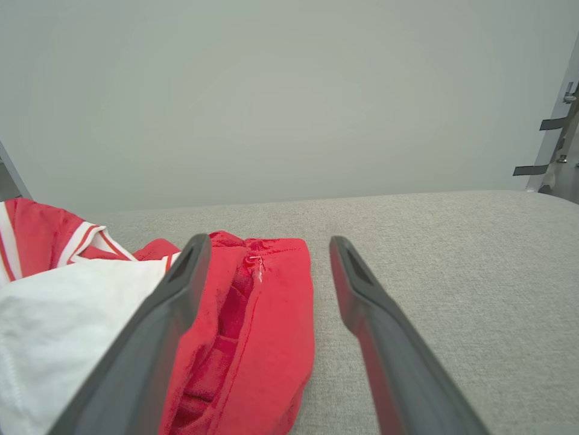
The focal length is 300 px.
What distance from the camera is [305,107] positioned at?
0.569 metres

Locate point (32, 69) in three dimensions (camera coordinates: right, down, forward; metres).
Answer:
(-0.512, -0.297, 0.526)

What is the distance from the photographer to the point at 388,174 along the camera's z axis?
0.642 metres

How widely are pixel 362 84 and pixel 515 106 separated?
11.06 inches

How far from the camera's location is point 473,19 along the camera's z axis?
0.491 metres

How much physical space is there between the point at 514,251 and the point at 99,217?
1.679 feet

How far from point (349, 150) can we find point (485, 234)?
337 mm

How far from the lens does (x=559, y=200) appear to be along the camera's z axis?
15.92 inches

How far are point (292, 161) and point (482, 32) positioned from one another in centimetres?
38.1

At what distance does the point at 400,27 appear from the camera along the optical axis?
49.8 centimetres

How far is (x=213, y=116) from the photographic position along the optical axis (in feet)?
1.895

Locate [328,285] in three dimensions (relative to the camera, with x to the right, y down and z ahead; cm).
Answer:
(3.3, 5.9, 26.4)

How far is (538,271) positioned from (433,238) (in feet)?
0.284

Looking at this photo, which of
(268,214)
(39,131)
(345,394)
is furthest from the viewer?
(39,131)

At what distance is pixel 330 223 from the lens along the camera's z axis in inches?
14.12

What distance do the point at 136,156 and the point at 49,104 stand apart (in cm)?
20.4

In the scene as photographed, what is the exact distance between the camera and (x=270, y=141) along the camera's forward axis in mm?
605

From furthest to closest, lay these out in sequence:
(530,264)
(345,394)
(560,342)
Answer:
(530,264)
(560,342)
(345,394)

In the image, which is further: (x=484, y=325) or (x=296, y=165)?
(x=296, y=165)

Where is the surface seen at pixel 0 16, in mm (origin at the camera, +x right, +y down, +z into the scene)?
(-538, -379, 473)

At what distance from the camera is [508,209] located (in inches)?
14.68

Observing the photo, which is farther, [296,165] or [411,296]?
[296,165]

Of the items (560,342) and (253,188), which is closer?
(560,342)
